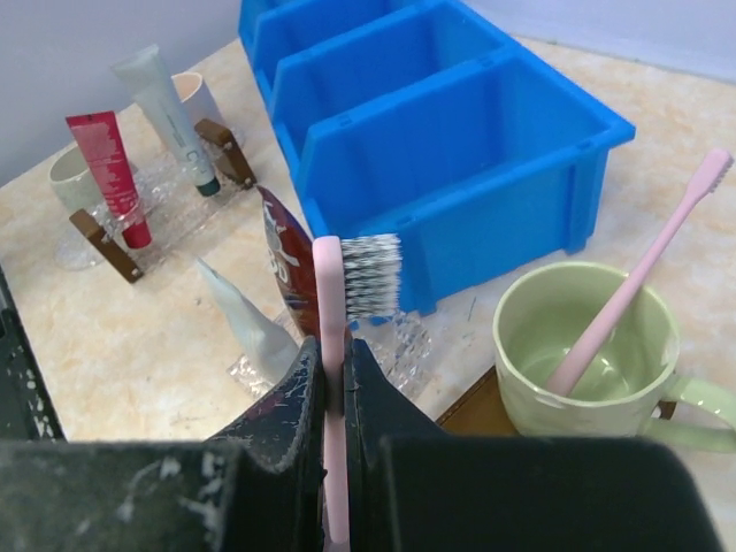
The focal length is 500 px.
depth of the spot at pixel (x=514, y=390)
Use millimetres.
261mm.
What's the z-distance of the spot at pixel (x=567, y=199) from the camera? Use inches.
15.0in.
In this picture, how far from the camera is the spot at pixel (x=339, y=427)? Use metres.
0.116m.
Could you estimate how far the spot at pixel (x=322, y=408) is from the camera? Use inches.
3.6in.
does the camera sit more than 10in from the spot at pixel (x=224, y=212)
Yep.
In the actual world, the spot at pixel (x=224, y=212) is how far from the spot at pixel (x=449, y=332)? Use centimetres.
31.9cm.
